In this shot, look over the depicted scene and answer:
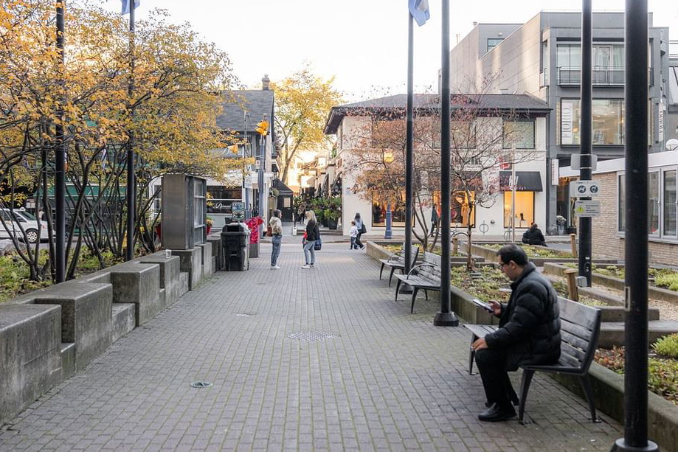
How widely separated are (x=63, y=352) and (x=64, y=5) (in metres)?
6.32

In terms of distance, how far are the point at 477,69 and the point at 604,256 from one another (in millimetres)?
39578

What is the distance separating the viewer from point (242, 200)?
48990 millimetres

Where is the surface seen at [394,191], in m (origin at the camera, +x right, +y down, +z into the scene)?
(1.82, -1.17, 25.95)

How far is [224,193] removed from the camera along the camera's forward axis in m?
53.4

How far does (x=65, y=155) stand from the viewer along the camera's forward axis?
12.4 m

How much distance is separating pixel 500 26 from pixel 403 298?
53.1m

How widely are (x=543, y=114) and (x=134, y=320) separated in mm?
38037

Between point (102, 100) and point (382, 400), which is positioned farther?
point (102, 100)

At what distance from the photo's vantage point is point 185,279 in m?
16.1

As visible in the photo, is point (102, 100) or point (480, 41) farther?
point (480, 41)

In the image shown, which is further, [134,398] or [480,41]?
[480,41]

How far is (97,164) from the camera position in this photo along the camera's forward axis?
52.5ft

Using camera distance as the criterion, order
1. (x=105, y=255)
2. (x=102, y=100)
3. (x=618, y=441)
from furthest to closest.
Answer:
(x=105, y=255) > (x=102, y=100) > (x=618, y=441)

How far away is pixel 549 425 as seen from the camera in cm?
653

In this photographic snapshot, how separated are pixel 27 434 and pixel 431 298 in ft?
33.6

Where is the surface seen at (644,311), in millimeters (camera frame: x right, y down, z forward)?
(2008, 555, 5289)

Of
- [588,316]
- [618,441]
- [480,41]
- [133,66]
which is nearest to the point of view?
[618,441]

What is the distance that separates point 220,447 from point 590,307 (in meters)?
3.19

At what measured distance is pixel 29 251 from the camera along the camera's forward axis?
13279 mm

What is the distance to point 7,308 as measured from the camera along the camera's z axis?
7305 millimetres

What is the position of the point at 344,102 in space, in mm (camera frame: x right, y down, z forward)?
(504, -10917, 68547)

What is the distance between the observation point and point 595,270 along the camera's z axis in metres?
19.2
